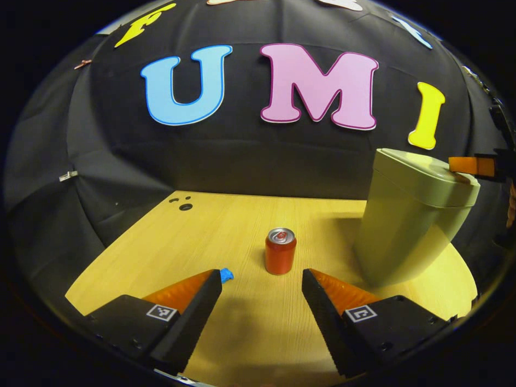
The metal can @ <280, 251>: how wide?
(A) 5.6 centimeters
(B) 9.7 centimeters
A
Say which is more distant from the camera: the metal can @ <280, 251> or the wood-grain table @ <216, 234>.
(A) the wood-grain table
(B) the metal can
A
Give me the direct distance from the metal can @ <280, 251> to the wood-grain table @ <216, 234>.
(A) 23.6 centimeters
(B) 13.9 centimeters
A
